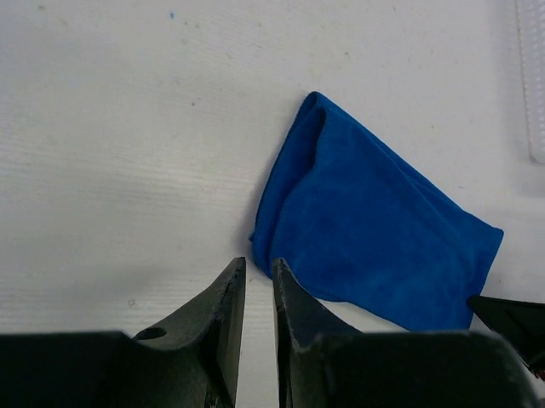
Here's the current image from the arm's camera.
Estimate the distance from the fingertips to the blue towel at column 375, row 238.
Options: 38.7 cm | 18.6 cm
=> 18.6 cm
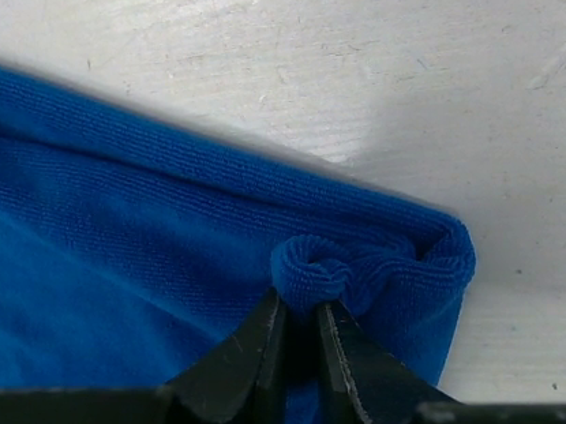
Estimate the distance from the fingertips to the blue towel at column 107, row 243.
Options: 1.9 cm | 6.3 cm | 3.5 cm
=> 6.3 cm
